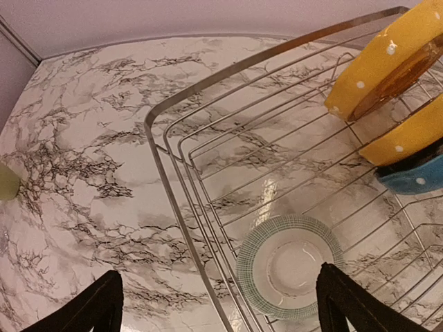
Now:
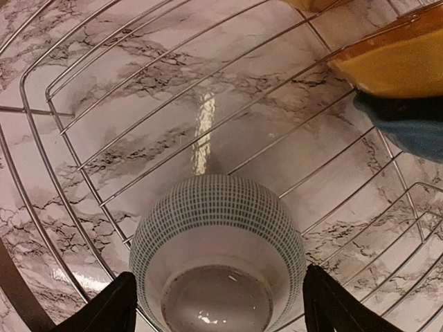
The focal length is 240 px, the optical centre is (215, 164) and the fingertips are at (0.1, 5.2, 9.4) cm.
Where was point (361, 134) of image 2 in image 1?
[381, 193]
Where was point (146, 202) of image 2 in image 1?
[245, 231]
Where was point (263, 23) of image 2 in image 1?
[324, 127]
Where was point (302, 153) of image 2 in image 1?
[344, 206]
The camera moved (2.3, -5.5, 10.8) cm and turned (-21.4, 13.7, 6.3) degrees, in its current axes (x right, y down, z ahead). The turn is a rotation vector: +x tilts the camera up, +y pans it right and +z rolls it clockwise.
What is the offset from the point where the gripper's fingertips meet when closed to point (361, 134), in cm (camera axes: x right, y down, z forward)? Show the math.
Same point in image 1: (381, 193)
Lens distortion: too large to triangulate
Depth by eye ≈ 17.1 cm
Right of the camera ≈ 12.0 cm
Down from the camera ≈ -2.5 cm
From the fingertips = (right, down, depth) - fingertips = (12.0, -2.5, 17.1) - (0.1, 5.2, 9.4) = (11.9, -7.7, 7.7) cm
Would closing now pinch that exact spot? no
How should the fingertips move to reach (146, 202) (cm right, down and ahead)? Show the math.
Same point in image 1: (245, 231)
Lens distortion: small
Corrected for the turn = (245, 231) rotated by (21.4, -13.7, -6.3) degrees = (189, 139)
Parallax in y = 139 - 202 = -63 px
Pixels from centre = 139 - 164 = -25 px
Depth = (focal length * move down - pixels from centre * move ahead) / parallax = (240 * (-5.5) - (-25) * 10.8) / (-63) = (-1320 - (-270)) / (-63) = -1050 / (-63) = 16.7 cm
Right of the camera ≈ -5.0 cm
Down from the camera ≈ 2.7 cm
From the fingertips = (right, down, depth) - fingertips = (-5.0, 2.7, 16.7) - (0.1, 5.2, 9.4) = (-5.1, -2.5, 7.3) cm
Would closing now pinch that exact spot? no
